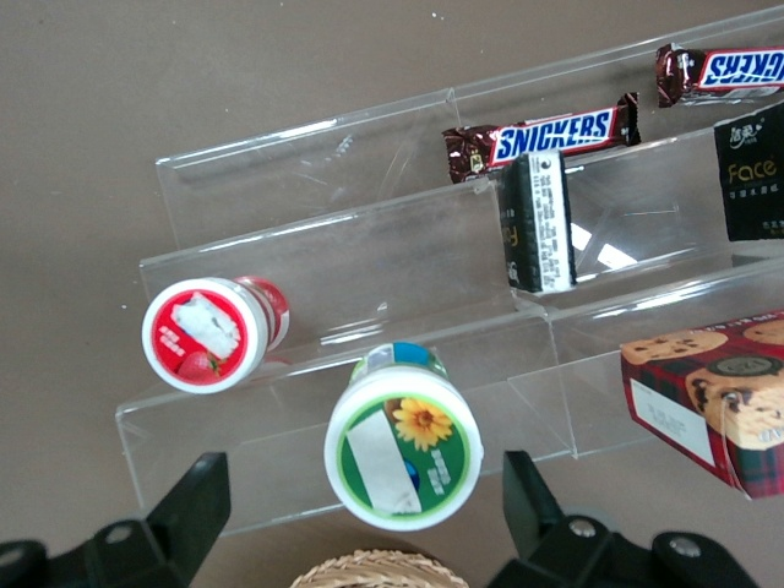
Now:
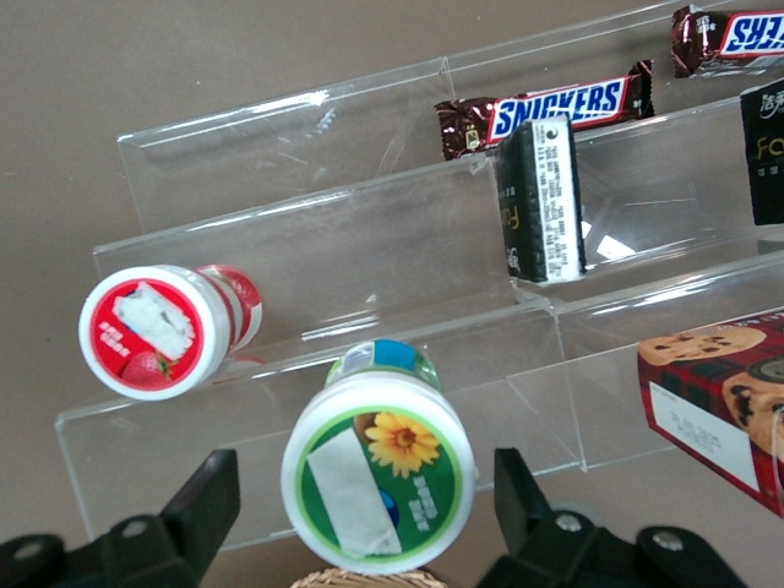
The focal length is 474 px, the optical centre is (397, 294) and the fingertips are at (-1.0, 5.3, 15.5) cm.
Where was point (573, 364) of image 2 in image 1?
[568, 367]
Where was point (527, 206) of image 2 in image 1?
[524, 226]
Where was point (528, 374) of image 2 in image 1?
[527, 375]
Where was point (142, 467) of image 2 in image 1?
[190, 453]
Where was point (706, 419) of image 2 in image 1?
[674, 408]
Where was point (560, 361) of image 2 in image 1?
[555, 364]
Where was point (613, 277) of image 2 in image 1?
[601, 288]
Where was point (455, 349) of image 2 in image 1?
[462, 351]
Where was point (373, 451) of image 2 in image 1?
[399, 428]
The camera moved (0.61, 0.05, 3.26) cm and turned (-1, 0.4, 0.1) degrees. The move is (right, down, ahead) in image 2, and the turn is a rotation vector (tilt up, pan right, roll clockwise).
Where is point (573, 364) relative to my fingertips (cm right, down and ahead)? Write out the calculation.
Match in image 1: (568, 367)
Lens distortion: small
Without the rotation = (568, 367) rotated by (1, -0.4, -0.1) degrees = (564, 358)
Disparity in x = 564 − 573 = -9 px, too small to triangulate
Depth by eye ≈ 21.6 cm
Right of the camera = (x − centre x) × depth / focal length = (573 − 397) × 21.6 / 474 = 8.0 cm
Down from the camera = (y − centre y) × depth / focal length = (364 − 294) × 21.6 / 474 = 3.2 cm
From the fingertips = (right, down, depth) − fingertips = (8.0, 3.2, 21.6) − (-1.0, 5.3, 15.5) = (9.0, -2.1, 6.1) cm
Between the fingers? no
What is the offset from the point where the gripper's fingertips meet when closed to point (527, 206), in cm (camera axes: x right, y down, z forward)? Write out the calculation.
Match in image 1: (524, 226)
Lens distortion: small, but there's too little parallax to triangulate reliably
Depth by eye ≈ 21.5 cm
Right of the camera = (x − centre x) × depth / focal length = (527 − 397) × 21.5 / 474 = 5.9 cm
Down from the camera = (y − centre y) × depth / focal length = (206 − 294) × 21.5 / 474 = -4.0 cm
From the fingertips = (right, down, depth) − fingertips = (5.9, -4.0, 21.5) − (-1.0, 5.3, 15.5) = (6.9, -9.3, 6.0) cm
Between the fingers? no
